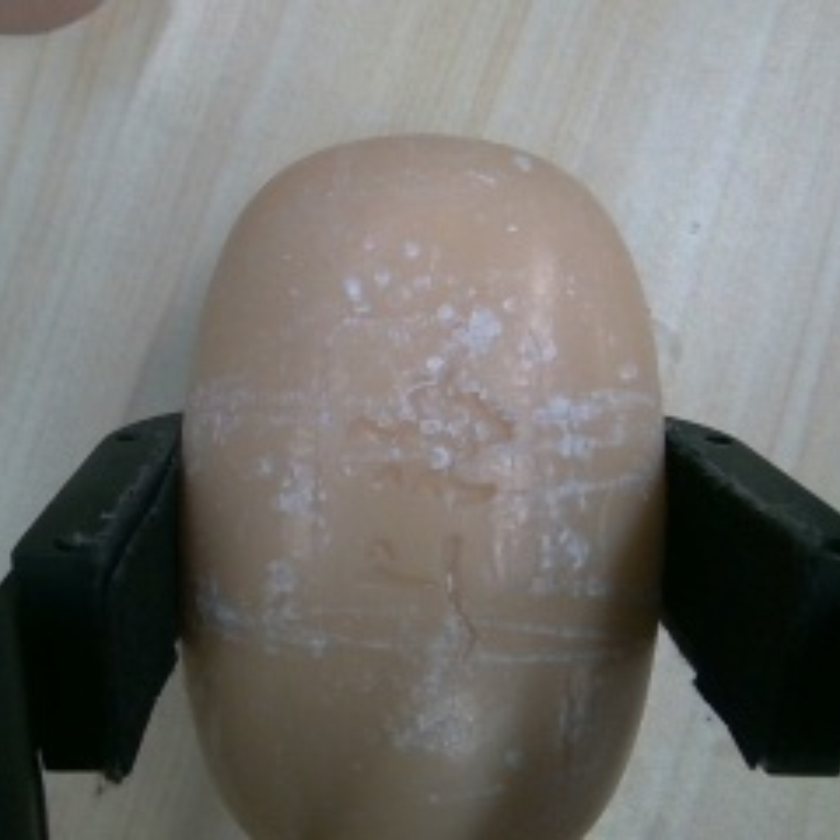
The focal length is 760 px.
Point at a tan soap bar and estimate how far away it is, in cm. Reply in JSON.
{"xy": [421, 488], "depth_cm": 7.4}
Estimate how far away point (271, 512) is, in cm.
7.6
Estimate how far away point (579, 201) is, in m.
0.085
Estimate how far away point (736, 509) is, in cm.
7.7
